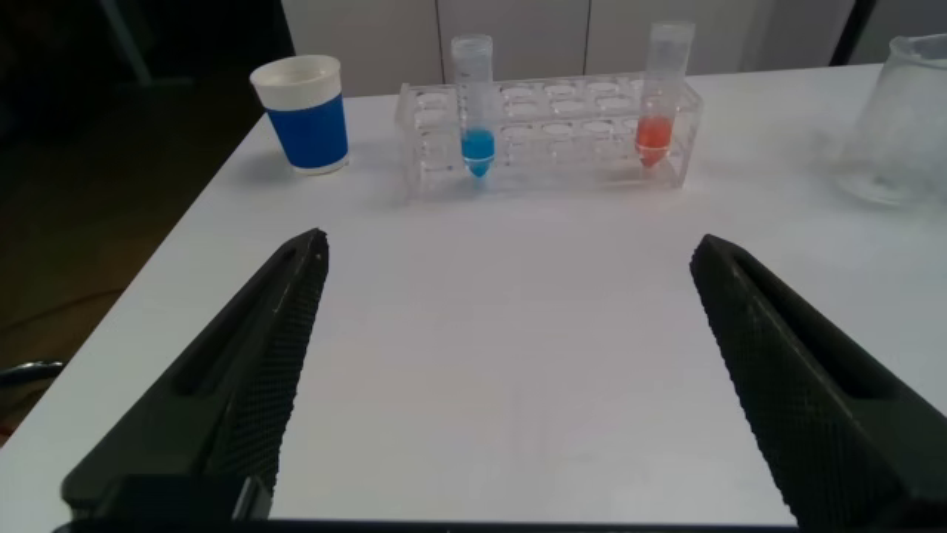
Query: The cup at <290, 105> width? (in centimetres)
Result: 6.5
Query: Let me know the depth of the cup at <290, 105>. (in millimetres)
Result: 409
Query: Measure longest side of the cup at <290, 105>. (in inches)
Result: 4.3
